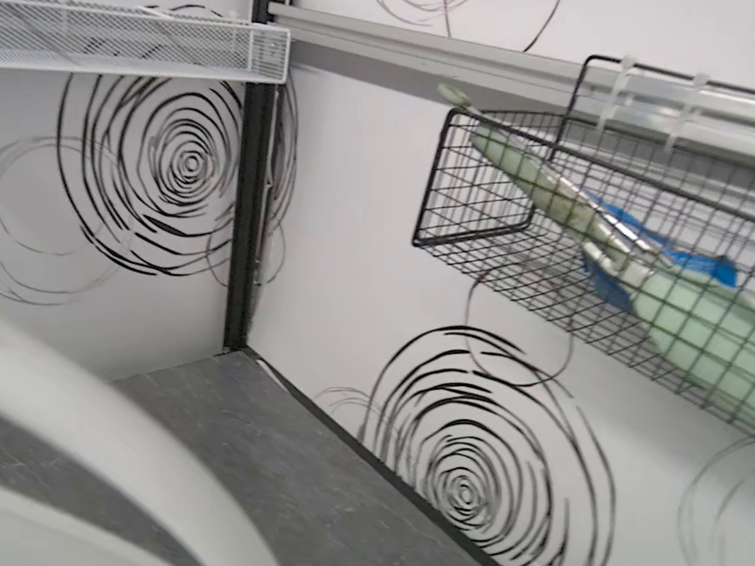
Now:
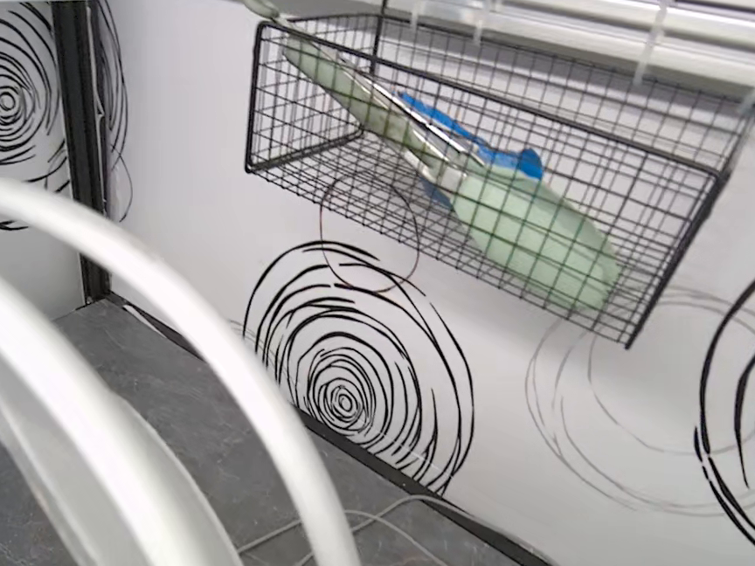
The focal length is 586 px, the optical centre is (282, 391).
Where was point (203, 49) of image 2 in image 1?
[377, 135]
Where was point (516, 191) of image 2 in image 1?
[710, 295]
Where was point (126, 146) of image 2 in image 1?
[286, 215]
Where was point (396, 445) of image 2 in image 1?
[516, 551]
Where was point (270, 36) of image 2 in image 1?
[460, 122]
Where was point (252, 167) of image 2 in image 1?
[418, 241]
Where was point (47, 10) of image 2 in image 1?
[241, 90]
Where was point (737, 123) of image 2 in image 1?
out of view
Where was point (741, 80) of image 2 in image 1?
out of view
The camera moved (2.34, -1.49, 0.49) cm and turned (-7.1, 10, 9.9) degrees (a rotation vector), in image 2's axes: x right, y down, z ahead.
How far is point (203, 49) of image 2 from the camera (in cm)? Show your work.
Match in image 1: (377, 135)
Lens distortion: small, but non-square pixels can throw off triangulation
Estimated depth ≈ 63.4 cm
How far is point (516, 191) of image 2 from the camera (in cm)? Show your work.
Match in image 1: (710, 295)
Lens distortion: small, but non-square pixels can throw off triangulation
Estimated depth ≈ 30.6 cm
